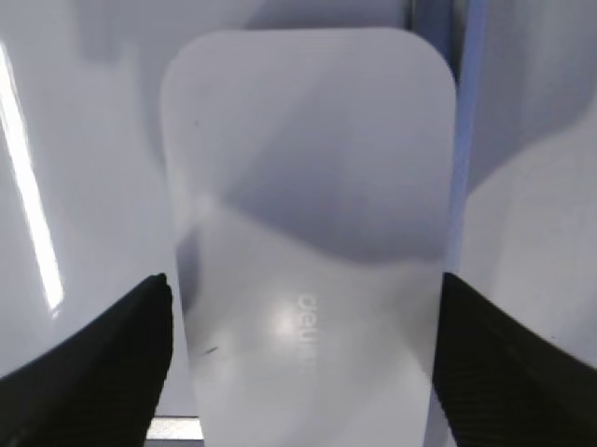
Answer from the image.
Wrist camera view: which way, up or down, to aim the gripper at the eraser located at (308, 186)?

up

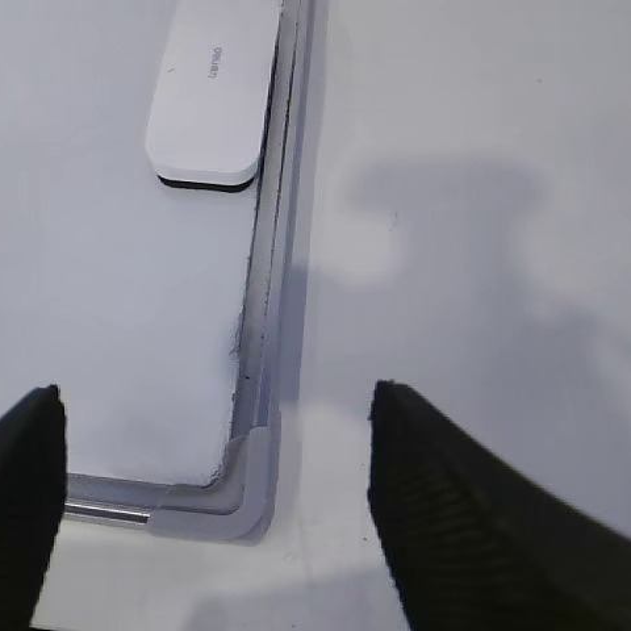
Wrist camera view: which way, up or down, to aim the gripper at the eraser located at (210, 87)?

up

